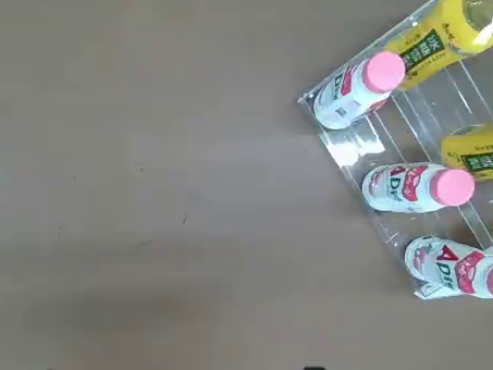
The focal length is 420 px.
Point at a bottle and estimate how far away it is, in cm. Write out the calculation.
Pixel: (457, 266)
Opposite edges: (462, 292), (475, 249)
Apparent size = √((475 - 462)² + (292 - 249)²) = 45 px
Physical size ≈ 5.4 cm
Depth = focal length × physical size / apparent size = 420 × 5.4 / 45 = 50.4 cm
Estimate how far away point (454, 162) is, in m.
0.49
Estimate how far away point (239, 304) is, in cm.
64.5
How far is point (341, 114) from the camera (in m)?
0.53
